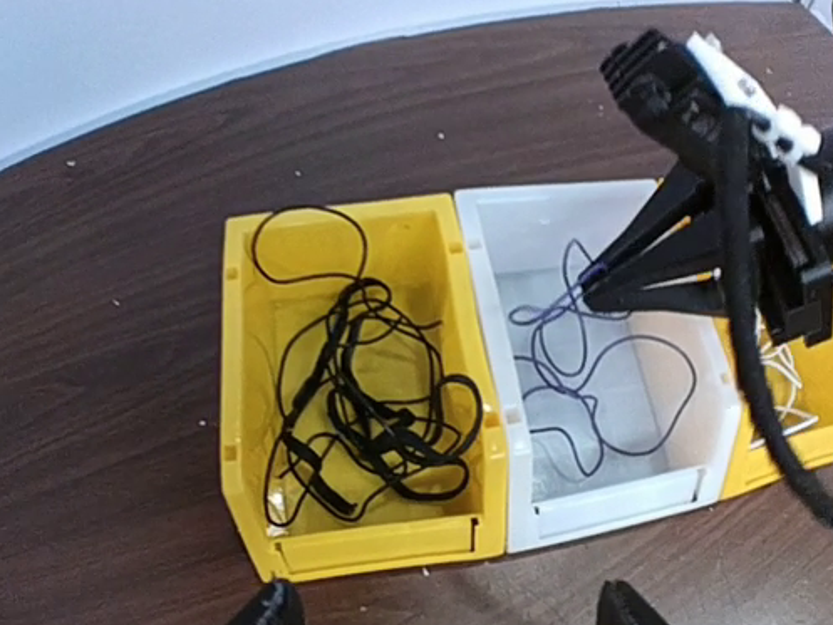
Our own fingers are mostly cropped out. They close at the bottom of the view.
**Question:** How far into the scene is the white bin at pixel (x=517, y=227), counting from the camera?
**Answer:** Around 12.4 inches.

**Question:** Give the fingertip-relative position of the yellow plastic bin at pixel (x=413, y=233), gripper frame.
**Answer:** Left by 0.8 inches, then up by 0.2 inches, then forward by 9.0 inches.

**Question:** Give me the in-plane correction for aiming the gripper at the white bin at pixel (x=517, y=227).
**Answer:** Right by 1.5 inches, then up by 0.2 inches.

